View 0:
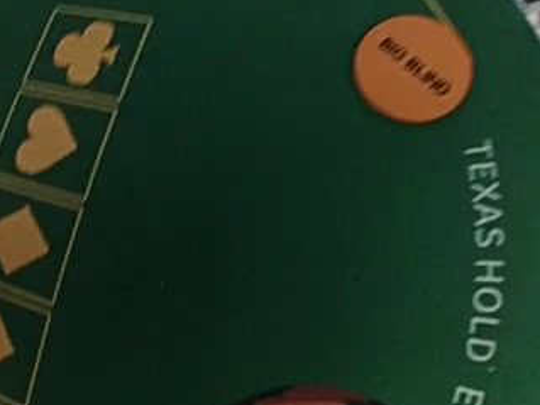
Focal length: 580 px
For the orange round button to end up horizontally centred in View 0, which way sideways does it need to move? left
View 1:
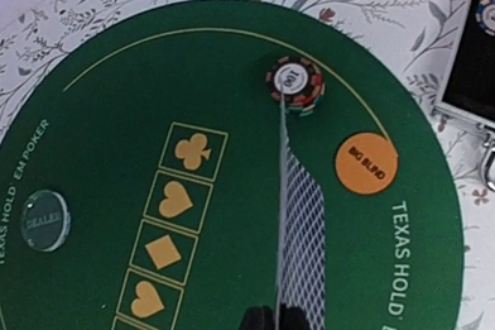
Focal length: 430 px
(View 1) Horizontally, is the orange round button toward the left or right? right
